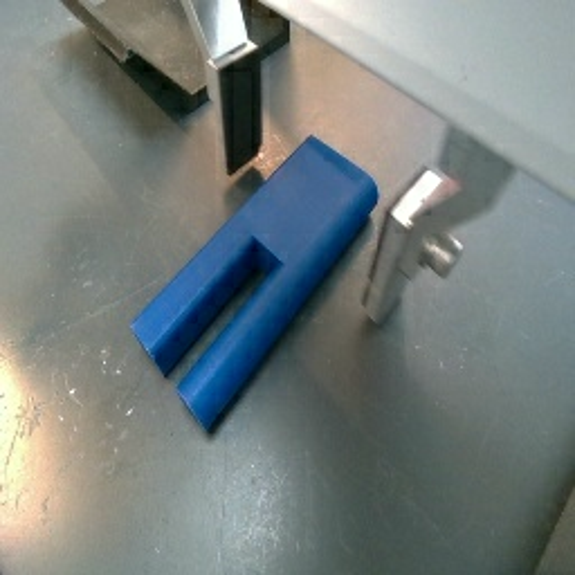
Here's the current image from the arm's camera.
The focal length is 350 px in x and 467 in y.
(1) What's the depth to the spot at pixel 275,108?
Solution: 195 mm
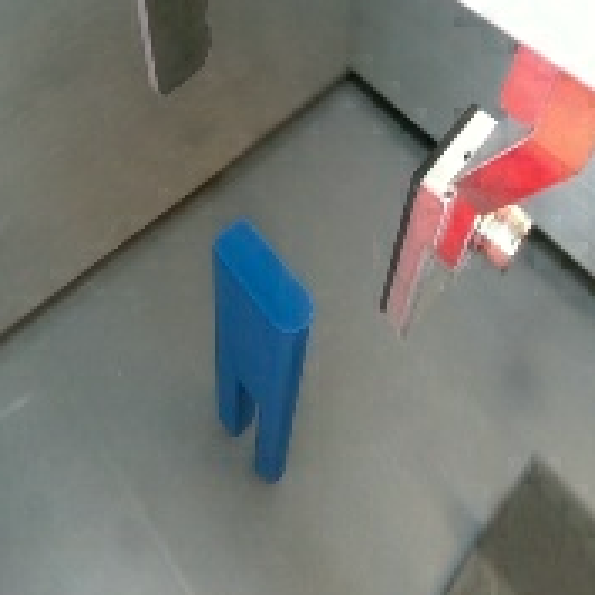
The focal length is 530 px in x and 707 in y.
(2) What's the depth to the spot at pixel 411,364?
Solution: 285 mm
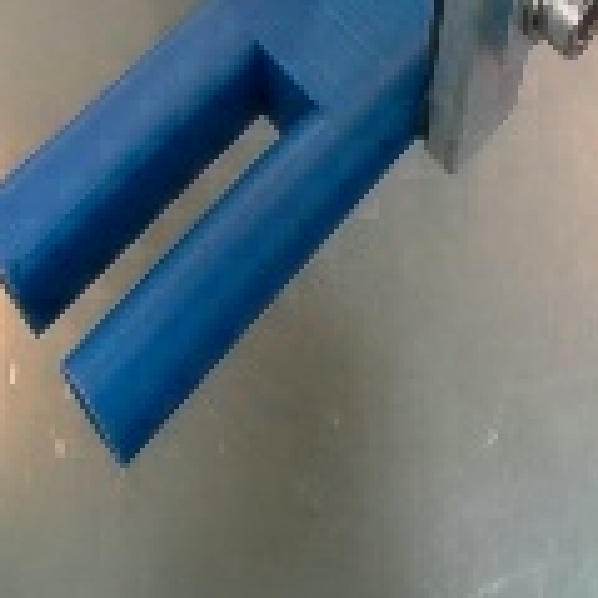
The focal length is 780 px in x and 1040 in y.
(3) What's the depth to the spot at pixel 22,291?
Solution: 124 mm
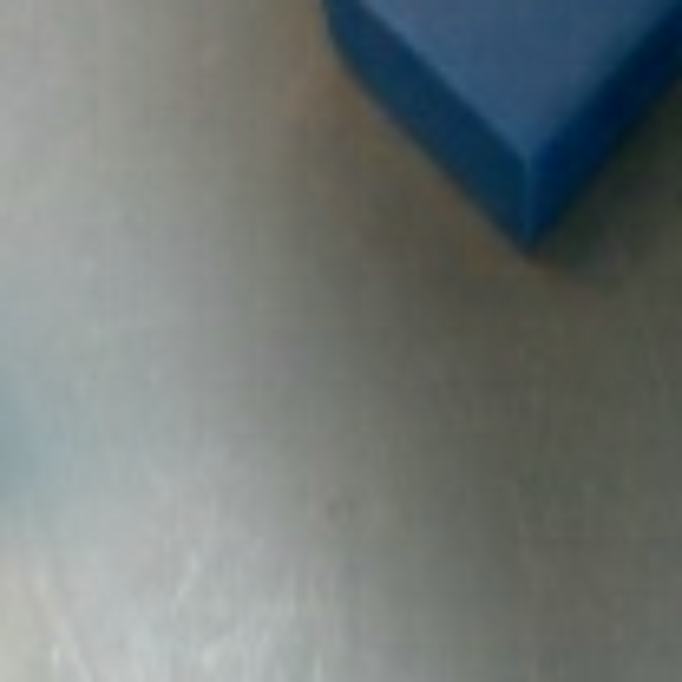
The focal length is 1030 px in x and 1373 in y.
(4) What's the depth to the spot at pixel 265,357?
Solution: 132 mm
